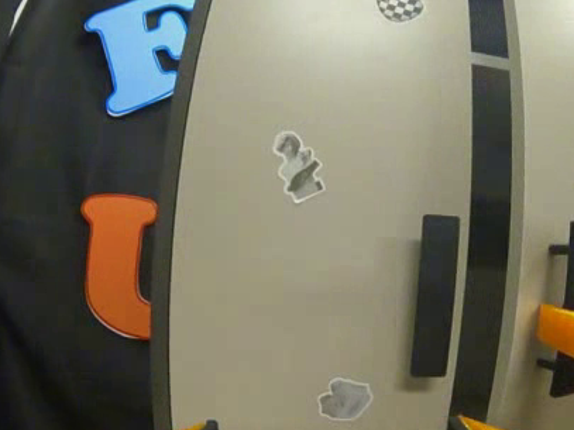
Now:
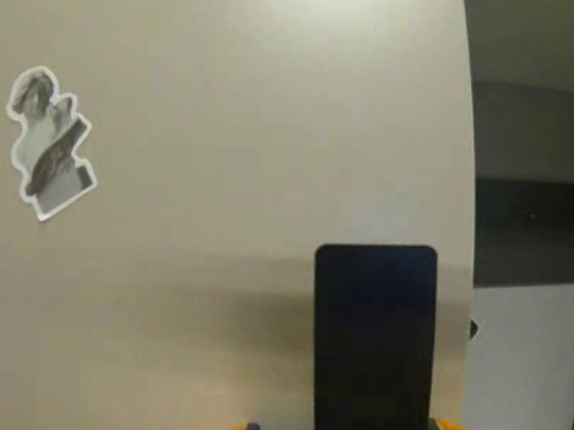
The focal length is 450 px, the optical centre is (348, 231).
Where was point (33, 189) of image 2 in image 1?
[291, 189]
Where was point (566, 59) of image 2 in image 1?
hidden
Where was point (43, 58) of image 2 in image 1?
[288, 127]
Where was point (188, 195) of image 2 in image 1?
[366, 199]
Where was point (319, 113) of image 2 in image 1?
[416, 171]
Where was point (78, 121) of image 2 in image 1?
[315, 161]
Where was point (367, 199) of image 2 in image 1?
[432, 205]
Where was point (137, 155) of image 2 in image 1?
[344, 181]
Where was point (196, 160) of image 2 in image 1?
[370, 185]
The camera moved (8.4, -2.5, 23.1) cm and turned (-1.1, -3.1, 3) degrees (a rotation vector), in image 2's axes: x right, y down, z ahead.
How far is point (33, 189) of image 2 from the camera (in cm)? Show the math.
Match in image 1: (291, 189)
Lens distortion: too large to triangulate
Estimated depth ~ 13.3 cm
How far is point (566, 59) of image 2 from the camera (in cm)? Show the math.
Match in image 1: hidden, so can't triangulate
Estimated depth ~ 33.6 cm
